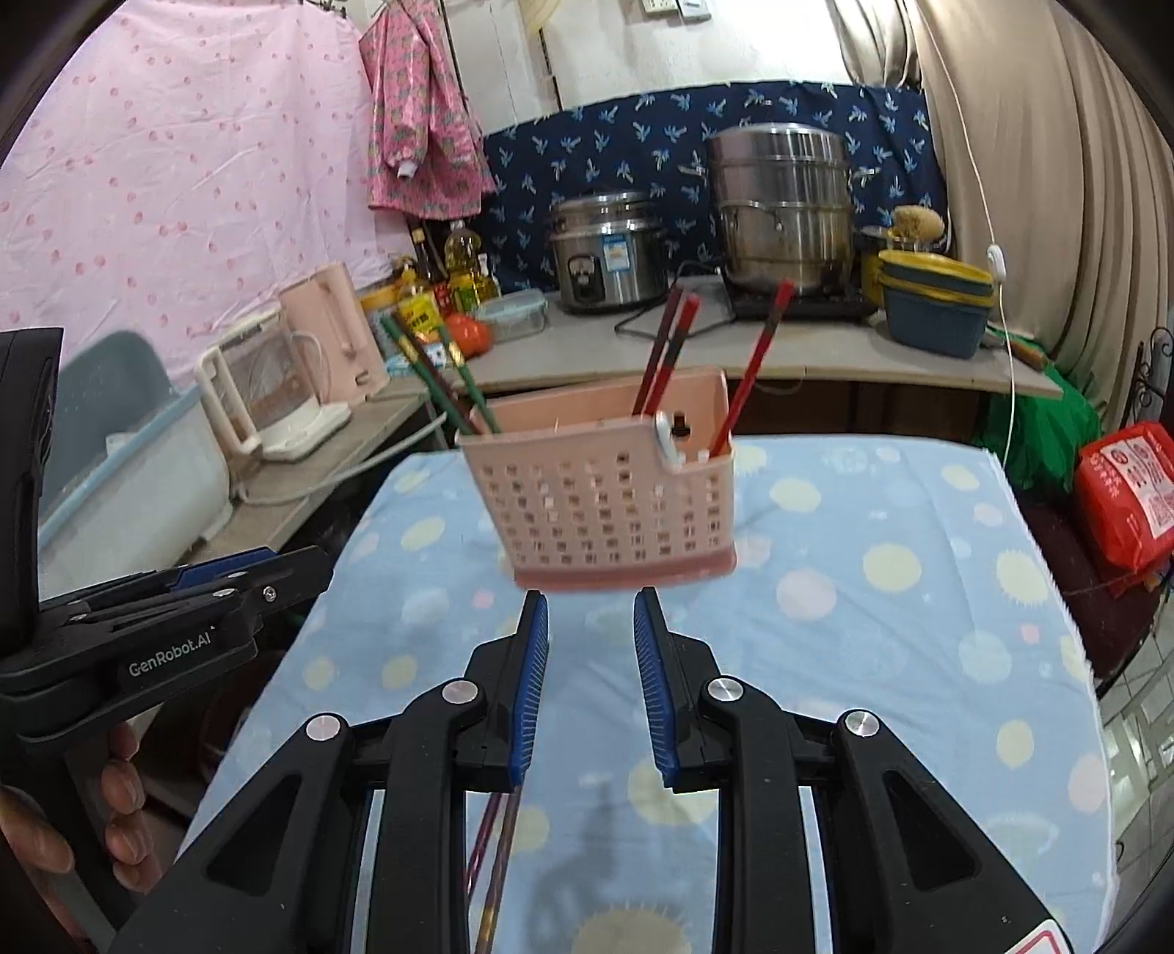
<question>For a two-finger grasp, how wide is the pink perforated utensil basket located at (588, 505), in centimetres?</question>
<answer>17.9 centimetres</answer>
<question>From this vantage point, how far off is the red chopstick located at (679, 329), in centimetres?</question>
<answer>23.7 centimetres</answer>
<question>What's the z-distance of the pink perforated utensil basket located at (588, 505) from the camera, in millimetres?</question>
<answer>314 millimetres</answer>
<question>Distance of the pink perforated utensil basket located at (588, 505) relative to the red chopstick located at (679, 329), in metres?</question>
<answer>0.135 metres</answer>
